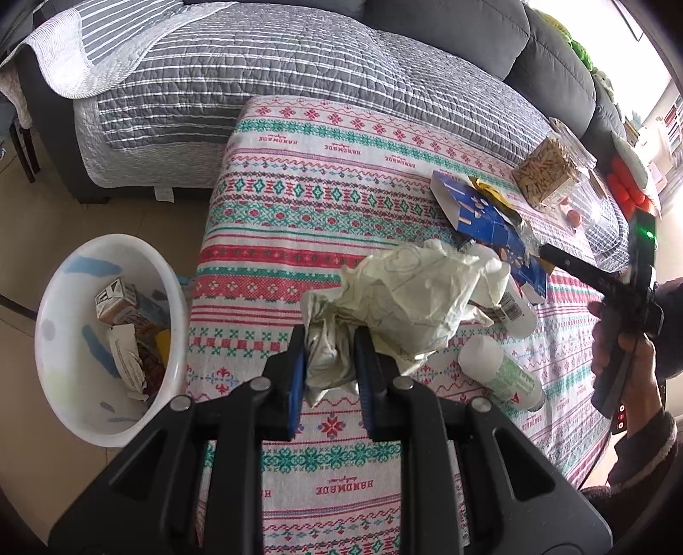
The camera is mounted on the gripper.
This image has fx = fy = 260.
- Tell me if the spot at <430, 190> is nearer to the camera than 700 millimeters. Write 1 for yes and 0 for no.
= 1
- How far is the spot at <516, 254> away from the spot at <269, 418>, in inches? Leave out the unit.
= 10.5
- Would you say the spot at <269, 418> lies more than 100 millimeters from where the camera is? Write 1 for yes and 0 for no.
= 0
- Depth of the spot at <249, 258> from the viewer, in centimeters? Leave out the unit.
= 19.1
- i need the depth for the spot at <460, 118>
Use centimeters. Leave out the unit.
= 33.9
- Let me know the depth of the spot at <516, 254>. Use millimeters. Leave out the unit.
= 221
